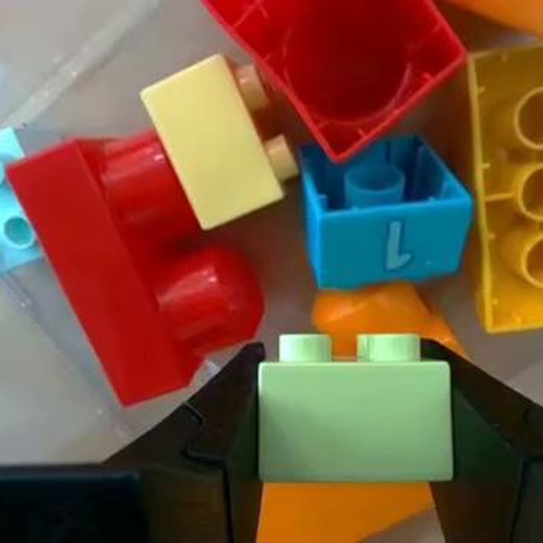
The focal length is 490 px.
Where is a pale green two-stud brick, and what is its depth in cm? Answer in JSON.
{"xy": [356, 415], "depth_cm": 7.9}
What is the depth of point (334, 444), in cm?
7.8
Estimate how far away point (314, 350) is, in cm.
8.4
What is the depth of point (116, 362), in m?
0.122
